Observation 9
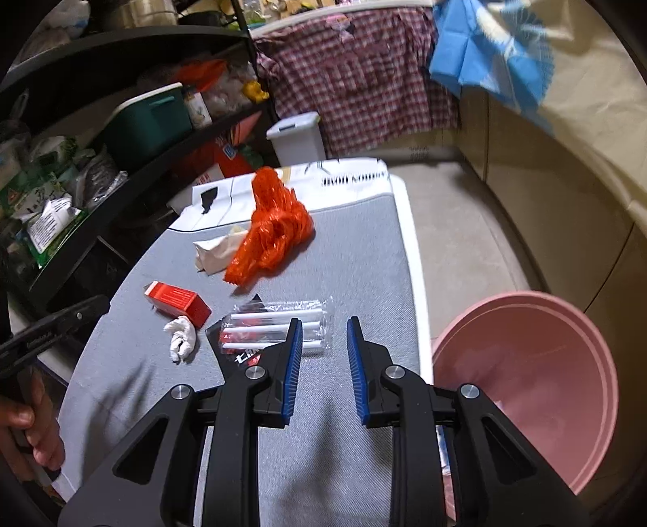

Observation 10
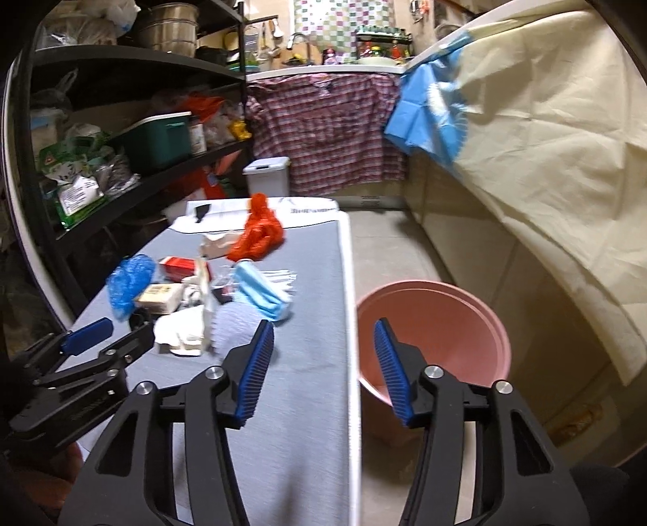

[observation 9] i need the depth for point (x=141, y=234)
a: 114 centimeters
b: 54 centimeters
b: 54 centimeters
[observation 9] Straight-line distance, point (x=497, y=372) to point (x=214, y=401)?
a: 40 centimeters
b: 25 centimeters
a: 40 centimeters
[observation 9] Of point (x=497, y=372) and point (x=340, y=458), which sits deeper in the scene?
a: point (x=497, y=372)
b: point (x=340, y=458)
a: point (x=497, y=372)
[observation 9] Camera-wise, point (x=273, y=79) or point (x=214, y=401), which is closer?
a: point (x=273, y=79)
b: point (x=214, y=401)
b: point (x=214, y=401)
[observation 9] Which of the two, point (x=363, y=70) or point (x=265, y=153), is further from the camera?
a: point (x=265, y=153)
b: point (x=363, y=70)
a: point (x=265, y=153)
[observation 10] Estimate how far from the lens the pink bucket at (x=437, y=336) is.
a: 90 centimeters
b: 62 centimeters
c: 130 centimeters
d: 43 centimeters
d: 43 centimeters
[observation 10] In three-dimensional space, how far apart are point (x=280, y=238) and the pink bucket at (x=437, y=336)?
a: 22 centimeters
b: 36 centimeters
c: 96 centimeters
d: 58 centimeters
b: 36 centimeters
